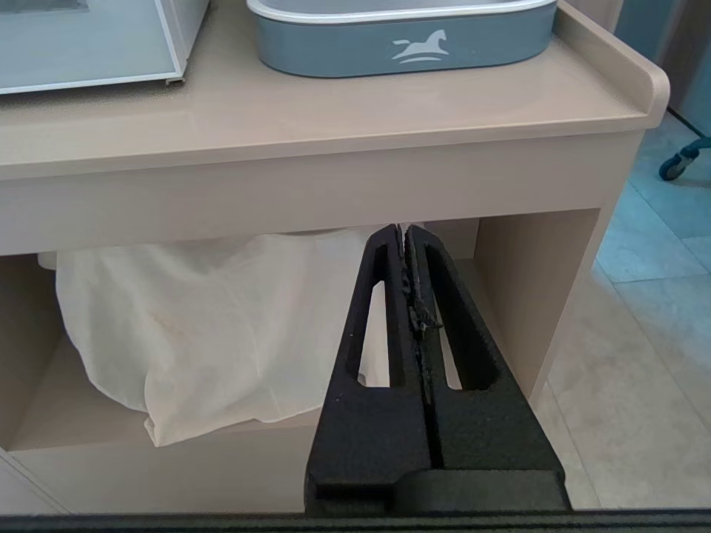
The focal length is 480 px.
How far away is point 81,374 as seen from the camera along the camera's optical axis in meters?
0.82

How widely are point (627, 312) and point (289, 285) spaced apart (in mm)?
1126

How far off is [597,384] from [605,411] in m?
0.07

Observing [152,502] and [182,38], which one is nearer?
[182,38]

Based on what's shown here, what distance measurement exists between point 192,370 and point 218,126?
1.376 ft

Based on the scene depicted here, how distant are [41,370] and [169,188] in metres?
0.60

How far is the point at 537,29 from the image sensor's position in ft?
1.58

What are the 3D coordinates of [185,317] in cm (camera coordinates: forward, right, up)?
(66.8, -23.7, -7.0)

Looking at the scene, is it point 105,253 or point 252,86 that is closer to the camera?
point 252,86

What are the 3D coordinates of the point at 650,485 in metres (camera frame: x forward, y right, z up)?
(1.025, 0.646, -0.481)

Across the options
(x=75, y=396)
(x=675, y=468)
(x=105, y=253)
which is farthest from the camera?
(x=675, y=468)

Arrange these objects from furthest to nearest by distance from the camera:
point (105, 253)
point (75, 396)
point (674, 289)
point (674, 289), point (75, 396), point (105, 253)

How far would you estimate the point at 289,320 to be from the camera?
66.5cm

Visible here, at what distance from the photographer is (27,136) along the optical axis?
0.42 meters

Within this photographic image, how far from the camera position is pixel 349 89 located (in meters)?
0.47

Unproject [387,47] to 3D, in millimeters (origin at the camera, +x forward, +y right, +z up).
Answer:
(468, 31, 216)

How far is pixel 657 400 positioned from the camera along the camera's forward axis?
1164 mm

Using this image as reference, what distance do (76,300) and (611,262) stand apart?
1454 millimetres

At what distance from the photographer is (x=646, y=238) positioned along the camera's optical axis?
1.55 meters

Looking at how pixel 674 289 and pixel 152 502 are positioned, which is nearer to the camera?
pixel 152 502

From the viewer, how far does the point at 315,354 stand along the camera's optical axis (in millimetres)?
709

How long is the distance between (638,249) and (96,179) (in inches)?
62.58

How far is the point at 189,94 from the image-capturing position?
0.47 meters
